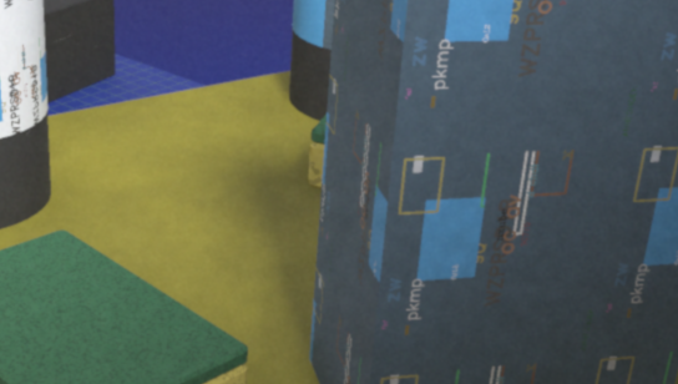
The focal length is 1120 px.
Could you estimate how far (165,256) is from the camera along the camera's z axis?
445 mm

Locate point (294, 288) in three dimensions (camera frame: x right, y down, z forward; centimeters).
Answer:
(-1.7, 3.7, 42.9)

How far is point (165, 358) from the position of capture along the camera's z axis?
1.089ft

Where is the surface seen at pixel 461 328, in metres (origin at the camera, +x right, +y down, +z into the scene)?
(0.034, 0.038, 0.315)

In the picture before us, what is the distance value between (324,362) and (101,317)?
73mm

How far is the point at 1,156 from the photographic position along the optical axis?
1.454ft

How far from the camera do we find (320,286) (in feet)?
1.196

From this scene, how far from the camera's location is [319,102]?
0.584 m

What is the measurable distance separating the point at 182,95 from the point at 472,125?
13.54 inches

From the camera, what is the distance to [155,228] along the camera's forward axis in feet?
1.527

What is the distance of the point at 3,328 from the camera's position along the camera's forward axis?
0.340 meters

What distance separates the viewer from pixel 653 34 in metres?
0.289
